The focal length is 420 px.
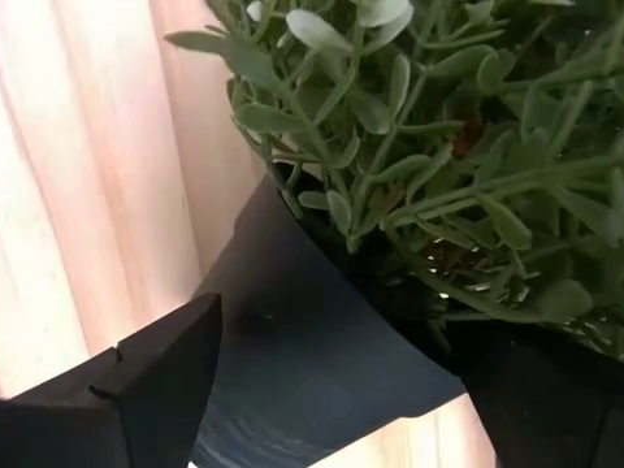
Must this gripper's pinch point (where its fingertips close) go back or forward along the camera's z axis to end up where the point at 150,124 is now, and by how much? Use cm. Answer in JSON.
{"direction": "forward", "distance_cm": 5.2}

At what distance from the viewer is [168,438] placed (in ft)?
0.240

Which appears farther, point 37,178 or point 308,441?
point 37,178

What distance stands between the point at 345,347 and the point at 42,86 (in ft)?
0.470

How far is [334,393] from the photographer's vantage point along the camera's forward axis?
0.106 m

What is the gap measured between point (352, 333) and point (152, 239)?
108 millimetres

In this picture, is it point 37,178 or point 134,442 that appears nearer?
point 134,442

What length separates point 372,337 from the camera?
0.308ft

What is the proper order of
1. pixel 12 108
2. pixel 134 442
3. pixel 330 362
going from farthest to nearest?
pixel 12 108 > pixel 330 362 > pixel 134 442

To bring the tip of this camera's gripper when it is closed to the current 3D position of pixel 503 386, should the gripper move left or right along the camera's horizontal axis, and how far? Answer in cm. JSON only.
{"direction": "right", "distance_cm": 3.0}

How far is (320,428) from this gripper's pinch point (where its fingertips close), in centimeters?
3.5

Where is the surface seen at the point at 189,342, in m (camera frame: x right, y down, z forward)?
(-0.024, 0.021, 0.082)

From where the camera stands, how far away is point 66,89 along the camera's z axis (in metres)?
0.152

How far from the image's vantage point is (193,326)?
3.29 inches

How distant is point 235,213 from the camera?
6.95 inches

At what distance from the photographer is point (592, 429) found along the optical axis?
0.204ft

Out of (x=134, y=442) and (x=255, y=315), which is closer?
(x=134, y=442)

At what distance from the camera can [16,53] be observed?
0.480 ft

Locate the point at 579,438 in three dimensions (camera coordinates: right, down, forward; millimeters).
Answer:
(41, 31, 65)

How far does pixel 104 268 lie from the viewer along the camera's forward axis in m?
0.169

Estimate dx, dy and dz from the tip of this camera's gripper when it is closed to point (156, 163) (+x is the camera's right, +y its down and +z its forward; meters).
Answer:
(-0.069, -0.047, 0.056)

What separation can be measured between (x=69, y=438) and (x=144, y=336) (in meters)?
0.032

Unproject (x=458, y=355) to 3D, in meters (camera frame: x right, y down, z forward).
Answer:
(0.034, 0.029, 0.100)

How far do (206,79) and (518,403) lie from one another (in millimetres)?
147

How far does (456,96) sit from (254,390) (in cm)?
8.7

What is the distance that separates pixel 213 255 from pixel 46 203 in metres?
0.067

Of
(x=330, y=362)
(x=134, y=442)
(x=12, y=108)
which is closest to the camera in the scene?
(x=134, y=442)
